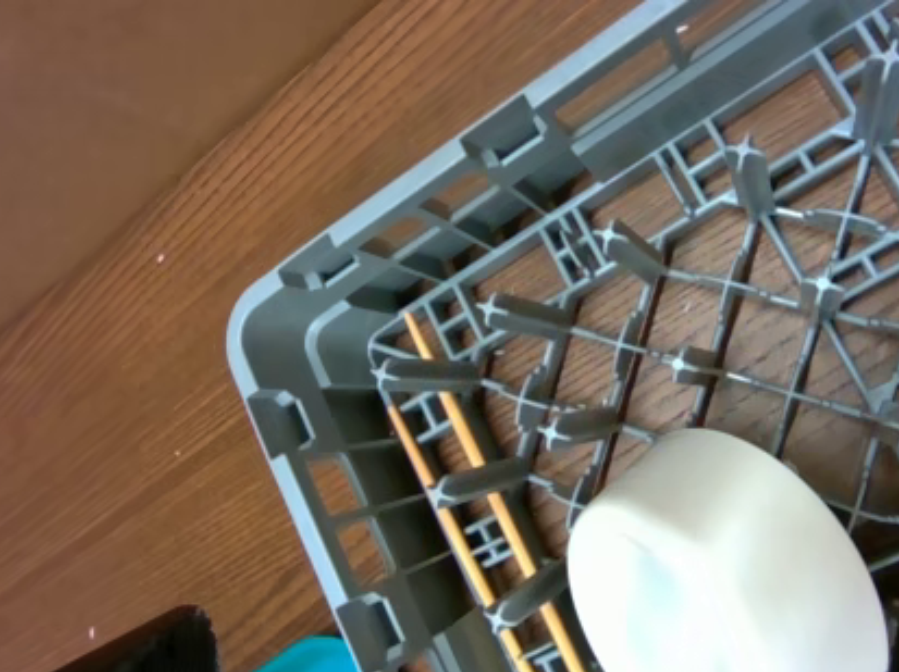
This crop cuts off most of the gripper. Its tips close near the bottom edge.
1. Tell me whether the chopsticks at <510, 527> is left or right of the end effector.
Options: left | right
left
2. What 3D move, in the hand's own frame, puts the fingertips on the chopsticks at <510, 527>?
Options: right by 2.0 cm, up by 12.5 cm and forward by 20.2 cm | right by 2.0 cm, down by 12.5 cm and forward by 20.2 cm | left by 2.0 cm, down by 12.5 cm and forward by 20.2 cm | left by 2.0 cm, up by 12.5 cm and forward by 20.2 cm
left by 2.0 cm, down by 12.5 cm and forward by 20.2 cm
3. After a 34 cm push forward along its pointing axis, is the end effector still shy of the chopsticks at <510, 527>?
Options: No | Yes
No
